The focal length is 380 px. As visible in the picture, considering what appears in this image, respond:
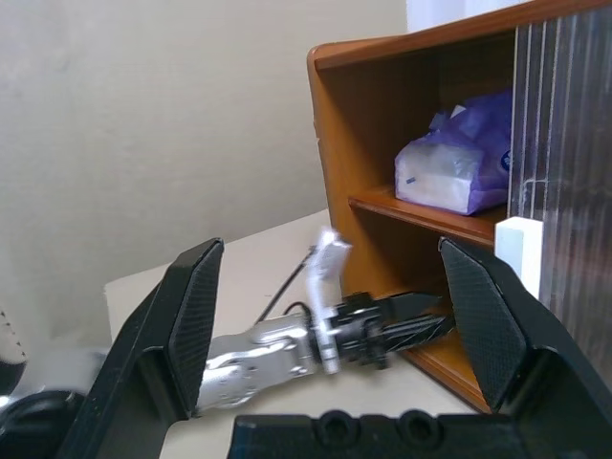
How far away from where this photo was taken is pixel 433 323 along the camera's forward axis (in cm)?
34.7

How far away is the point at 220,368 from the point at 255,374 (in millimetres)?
31

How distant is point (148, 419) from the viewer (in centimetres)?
7.0

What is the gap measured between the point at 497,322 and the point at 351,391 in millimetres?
318

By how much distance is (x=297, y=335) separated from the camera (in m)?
0.330

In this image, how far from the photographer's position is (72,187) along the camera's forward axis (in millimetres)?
753

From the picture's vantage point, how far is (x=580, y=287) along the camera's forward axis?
0.221m

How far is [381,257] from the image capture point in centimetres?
42.7

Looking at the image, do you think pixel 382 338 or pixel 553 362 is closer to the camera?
pixel 553 362

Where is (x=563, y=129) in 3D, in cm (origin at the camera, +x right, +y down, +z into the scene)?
(14.0, -5.3, 19.7)

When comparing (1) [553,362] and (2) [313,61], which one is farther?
(2) [313,61]

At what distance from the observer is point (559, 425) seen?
66 millimetres

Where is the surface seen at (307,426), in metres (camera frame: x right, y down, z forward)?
(0.001, 0.033, 0.062)

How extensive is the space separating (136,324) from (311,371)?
293 mm

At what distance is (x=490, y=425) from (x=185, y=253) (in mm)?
75

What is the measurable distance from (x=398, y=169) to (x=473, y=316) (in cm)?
26.8

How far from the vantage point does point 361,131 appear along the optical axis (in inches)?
14.67

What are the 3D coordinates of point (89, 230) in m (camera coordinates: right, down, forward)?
(-0.447, 0.004, 0.786)

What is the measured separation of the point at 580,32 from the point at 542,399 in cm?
18.9

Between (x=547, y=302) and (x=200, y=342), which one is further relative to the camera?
(x=547, y=302)

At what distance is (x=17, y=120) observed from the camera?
0.688 m

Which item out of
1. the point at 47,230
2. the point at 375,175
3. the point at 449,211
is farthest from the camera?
the point at 47,230

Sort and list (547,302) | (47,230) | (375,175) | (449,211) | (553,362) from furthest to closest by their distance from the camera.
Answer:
(47,230)
(375,175)
(449,211)
(547,302)
(553,362)
